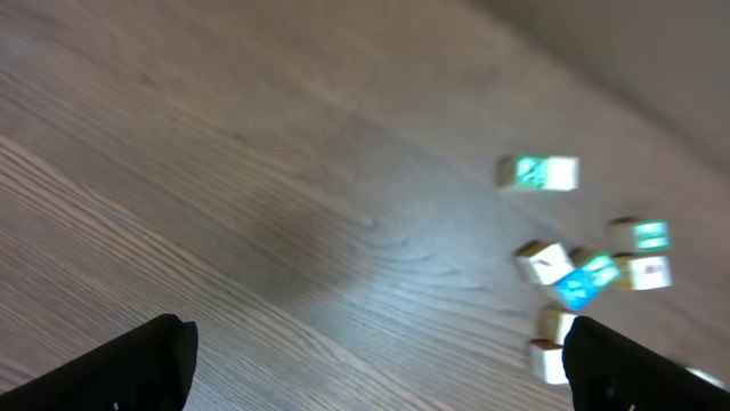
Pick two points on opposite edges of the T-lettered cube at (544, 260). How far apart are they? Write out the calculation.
Actual size ≈ 4.2 cm
Edges: (526, 273), (563, 249)
Size in pixels = √((563 - 526)² + (273 - 249)²) = 44 px
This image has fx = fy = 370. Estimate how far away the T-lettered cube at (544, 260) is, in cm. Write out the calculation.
Distance = focal length × actual size / size in pixels = 370 × 4.2 / 44 = 35.3 cm
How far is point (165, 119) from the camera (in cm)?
36.4
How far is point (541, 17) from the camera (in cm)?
38.5
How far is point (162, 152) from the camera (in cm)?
36.2
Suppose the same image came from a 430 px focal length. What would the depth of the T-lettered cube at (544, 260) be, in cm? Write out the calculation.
Distance = focal length × actual size / size in pixels = 430 × 4.2 / 44 = 41.0 cm
